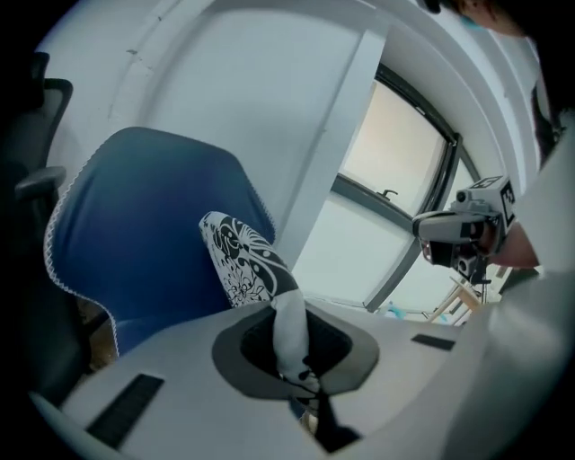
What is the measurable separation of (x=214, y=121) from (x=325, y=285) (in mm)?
1208

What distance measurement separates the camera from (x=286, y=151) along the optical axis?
0.40m

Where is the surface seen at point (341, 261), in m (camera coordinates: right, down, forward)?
(0.395, 0.234, 0.954)

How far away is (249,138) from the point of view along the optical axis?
1.266ft

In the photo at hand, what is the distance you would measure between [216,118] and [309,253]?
2.911 ft

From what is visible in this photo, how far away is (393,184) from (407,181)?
0.448 feet

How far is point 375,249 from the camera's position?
35.91 inches

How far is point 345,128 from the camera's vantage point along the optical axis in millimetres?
353

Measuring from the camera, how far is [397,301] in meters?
1.10

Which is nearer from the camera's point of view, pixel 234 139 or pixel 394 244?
pixel 234 139

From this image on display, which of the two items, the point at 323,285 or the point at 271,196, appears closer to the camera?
the point at 271,196

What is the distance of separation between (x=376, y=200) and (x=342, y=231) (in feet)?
0.95

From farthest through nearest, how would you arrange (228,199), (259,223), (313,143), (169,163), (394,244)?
(394,244) → (313,143) → (259,223) → (228,199) → (169,163)

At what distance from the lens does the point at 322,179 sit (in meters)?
0.41

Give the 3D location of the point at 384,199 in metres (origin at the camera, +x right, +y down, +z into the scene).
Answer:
(0.609, -0.200, 0.751)

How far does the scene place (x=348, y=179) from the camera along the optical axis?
70.4 centimetres

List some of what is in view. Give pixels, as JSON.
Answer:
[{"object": "cloth", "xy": [290, 324]}]

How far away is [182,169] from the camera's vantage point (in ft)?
0.65
